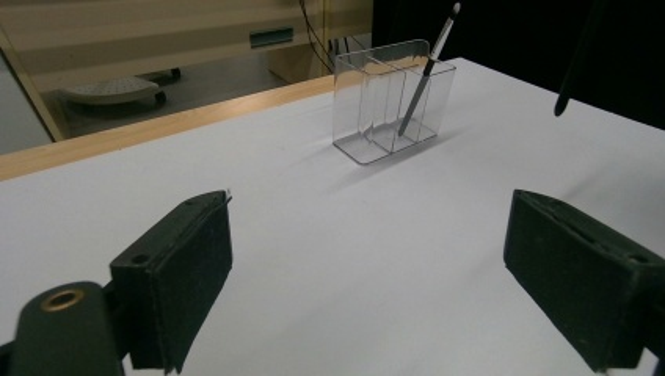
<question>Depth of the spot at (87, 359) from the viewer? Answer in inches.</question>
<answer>2in.</answer>
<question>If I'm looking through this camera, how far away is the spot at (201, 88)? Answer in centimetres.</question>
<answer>194cm.</answer>
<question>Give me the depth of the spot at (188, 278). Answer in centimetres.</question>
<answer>7cm.</answer>
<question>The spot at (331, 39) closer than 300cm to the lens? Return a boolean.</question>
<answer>True</answer>
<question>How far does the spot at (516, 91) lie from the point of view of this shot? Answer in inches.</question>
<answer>21in.</answer>
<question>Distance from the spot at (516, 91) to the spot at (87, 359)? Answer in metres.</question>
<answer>0.62m.</answer>
